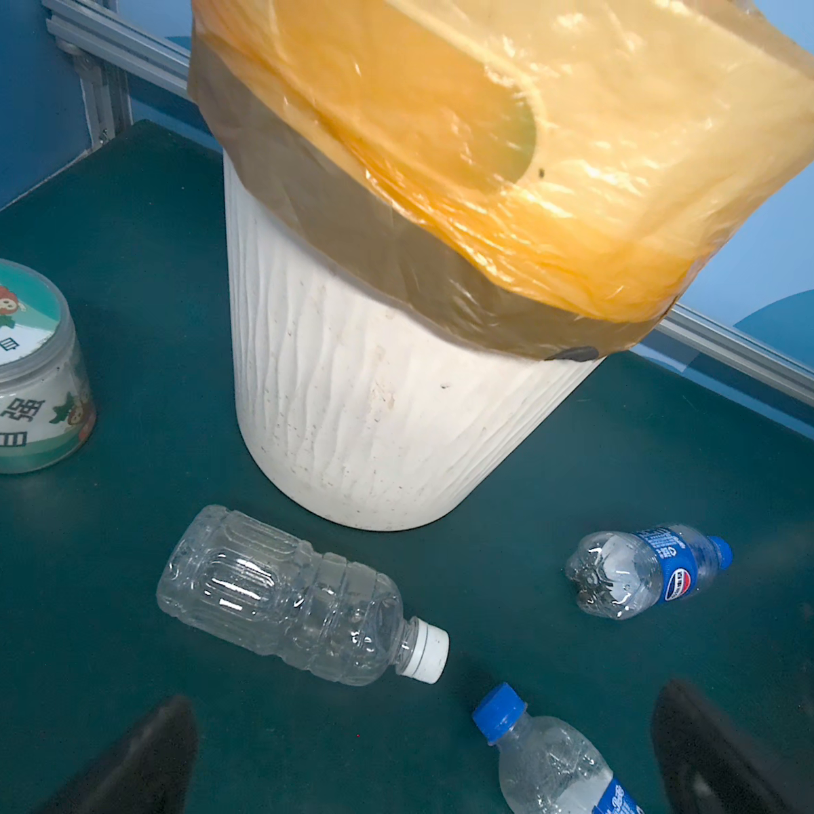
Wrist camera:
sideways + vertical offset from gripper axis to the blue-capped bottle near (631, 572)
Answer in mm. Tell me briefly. You'd move 155 mm right and 142 mm down.
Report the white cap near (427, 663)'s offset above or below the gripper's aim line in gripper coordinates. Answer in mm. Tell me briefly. You'd move 135 mm down.
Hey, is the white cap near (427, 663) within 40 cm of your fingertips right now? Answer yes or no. Yes
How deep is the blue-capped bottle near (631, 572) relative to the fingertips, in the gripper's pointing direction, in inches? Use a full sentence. Depth-wise, along the approach, the blue-capped bottle near (631, 572) lies in front of the fingers by 7.5 in.
